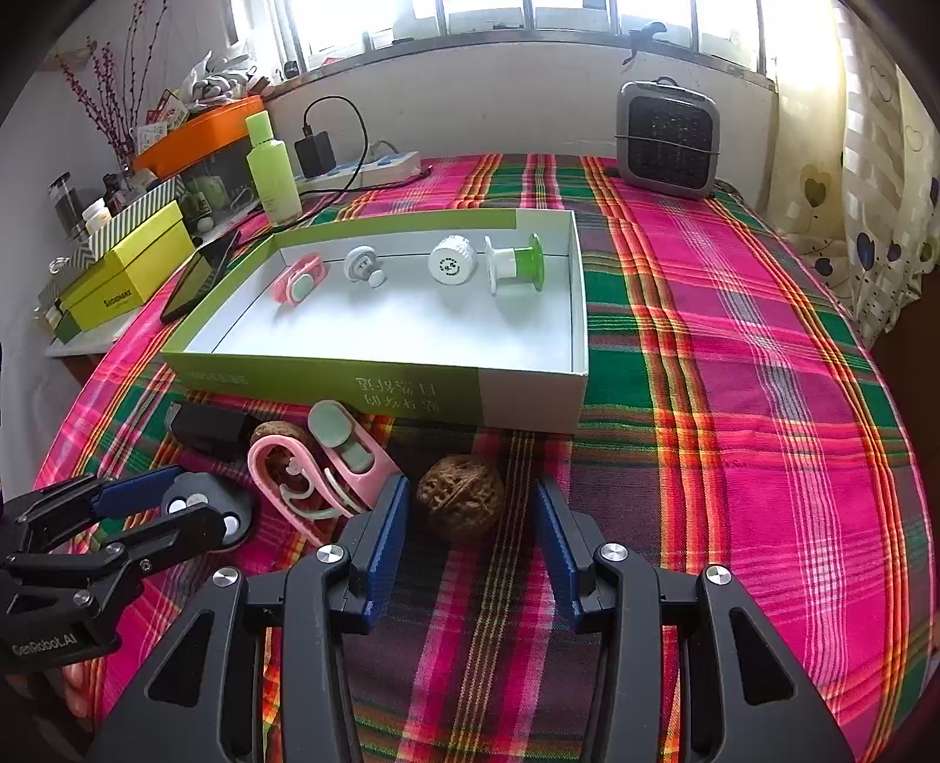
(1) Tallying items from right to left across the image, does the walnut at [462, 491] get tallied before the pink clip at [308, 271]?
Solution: yes
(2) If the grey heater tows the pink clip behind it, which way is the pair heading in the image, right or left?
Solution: right
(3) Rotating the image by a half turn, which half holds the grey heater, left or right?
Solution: left
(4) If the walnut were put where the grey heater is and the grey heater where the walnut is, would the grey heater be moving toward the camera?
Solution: yes
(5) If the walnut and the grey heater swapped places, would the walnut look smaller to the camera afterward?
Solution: yes
